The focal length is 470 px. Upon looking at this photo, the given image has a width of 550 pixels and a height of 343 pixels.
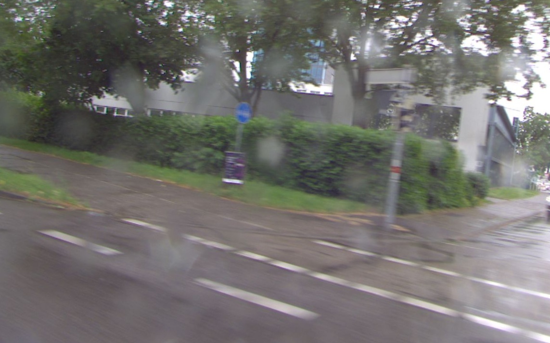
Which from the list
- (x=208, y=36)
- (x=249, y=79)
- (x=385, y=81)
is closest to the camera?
(x=385, y=81)

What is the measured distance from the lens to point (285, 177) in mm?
16515

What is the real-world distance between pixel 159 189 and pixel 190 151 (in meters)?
6.33

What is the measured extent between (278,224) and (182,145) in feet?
35.6

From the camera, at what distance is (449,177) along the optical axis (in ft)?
58.0

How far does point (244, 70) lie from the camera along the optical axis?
29.9 meters

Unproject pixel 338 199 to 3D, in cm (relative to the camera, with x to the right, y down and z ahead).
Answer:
(202, 85, 1497)

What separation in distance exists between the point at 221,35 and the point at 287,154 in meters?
6.42

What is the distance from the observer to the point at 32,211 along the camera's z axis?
8690 millimetres

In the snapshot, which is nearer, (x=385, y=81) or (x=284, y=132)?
(x=385, y=81)

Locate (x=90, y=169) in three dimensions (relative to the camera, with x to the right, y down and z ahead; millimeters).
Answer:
(-6007, -63, 16328)

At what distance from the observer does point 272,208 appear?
41.0ft

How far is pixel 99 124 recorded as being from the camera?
81.4ft

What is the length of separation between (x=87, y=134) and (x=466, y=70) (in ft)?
60.9

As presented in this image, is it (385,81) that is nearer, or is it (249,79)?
(385,81)

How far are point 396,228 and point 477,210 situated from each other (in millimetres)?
10053

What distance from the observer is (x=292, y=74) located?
2806 centimetres

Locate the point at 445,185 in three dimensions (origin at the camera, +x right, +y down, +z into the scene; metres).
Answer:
(6.44, 0.50, 17.39)

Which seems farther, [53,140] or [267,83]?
[267,83]

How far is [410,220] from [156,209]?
7064mm

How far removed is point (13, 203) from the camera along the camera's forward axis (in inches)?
383

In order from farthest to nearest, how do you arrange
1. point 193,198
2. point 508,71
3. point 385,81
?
point 508,71, point 193,198, point 385,81

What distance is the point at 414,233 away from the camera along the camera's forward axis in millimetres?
11335
